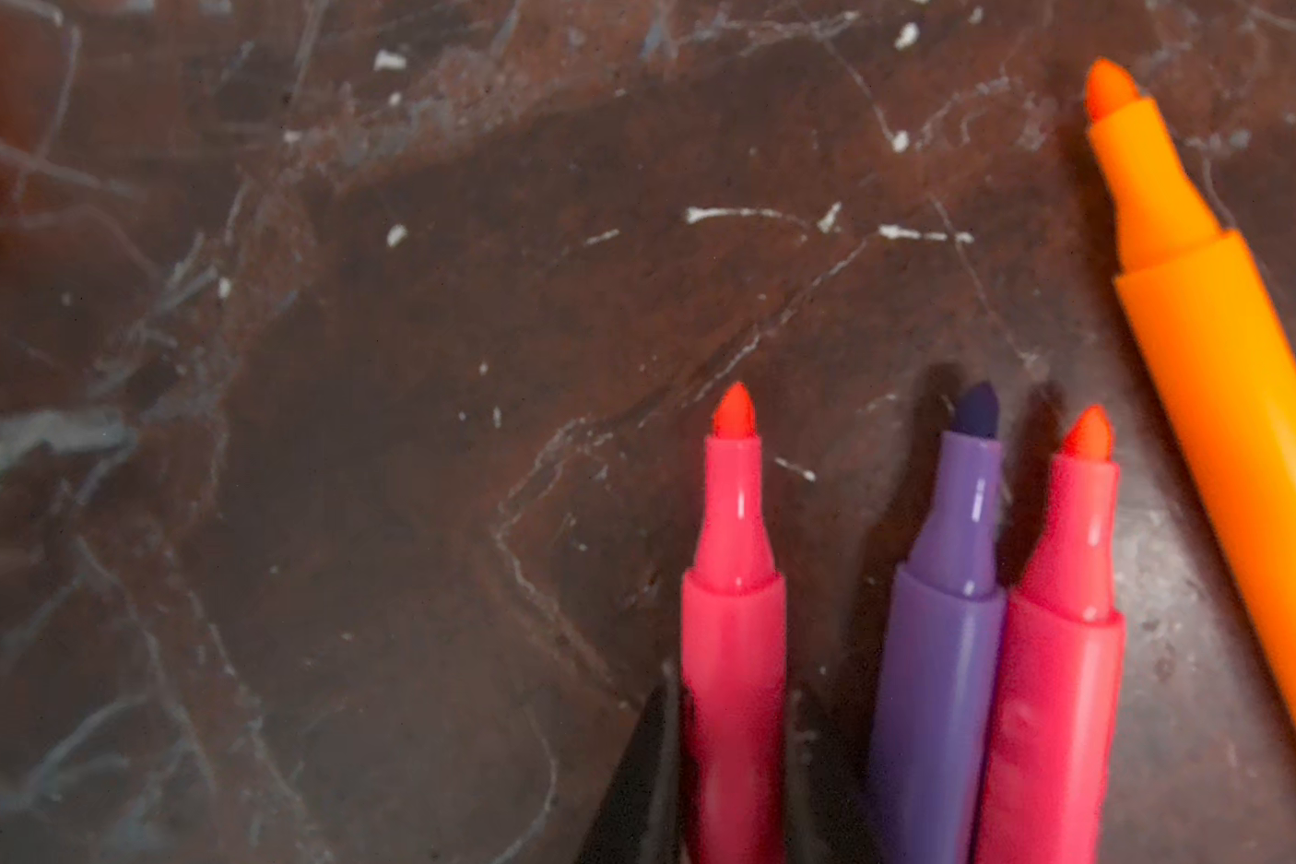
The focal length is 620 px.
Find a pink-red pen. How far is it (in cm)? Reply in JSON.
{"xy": [734, 587], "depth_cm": 8.4}
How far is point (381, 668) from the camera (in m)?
0.10
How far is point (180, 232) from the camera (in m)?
0.10
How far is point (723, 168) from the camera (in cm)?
9.5
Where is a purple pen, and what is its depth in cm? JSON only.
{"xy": [942, 664], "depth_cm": 8.3}
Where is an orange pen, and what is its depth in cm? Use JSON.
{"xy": [1287, 511], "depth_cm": 7.9}
